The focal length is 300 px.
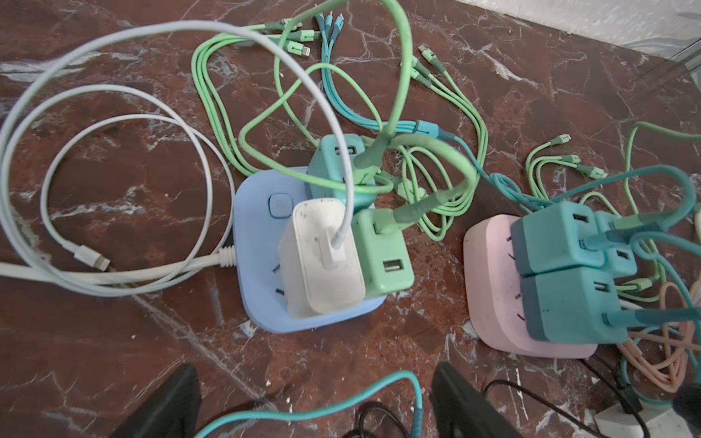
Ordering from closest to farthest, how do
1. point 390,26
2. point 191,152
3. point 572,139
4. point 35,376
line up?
point 35,376 → point 191,152 → point 390,26 → point 572,139

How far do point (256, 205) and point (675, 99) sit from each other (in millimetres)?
676

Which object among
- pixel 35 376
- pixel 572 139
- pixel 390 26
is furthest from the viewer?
pixel 572 139

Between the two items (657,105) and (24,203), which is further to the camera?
(657,105)

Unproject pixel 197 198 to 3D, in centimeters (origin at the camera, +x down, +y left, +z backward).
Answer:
(-1.4, 10.9, -20.2)

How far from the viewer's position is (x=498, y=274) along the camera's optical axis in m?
0.241

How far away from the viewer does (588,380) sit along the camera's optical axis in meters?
0.281

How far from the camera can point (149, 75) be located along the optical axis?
8.53 inches

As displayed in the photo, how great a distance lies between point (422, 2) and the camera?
1.238 feet

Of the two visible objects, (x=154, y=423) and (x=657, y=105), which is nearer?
(x=154, y=423)

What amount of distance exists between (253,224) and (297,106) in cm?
12.4

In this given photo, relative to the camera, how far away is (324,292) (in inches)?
4.92

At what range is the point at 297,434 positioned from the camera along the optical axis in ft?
0.602

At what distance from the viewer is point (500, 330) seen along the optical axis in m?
0.229

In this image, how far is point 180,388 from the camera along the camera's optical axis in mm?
79

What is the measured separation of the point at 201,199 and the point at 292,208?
6.9cm

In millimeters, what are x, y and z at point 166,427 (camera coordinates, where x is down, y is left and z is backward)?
(49, 46, -72)

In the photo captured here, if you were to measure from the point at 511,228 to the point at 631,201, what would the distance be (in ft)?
0.702

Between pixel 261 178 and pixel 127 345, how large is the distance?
0.391 ft

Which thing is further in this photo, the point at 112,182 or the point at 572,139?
the point at 572,139

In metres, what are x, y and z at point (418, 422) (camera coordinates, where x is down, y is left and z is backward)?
(0.112, -0.038, -0.188)

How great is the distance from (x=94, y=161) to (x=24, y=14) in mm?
129

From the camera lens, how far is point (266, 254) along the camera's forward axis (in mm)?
179
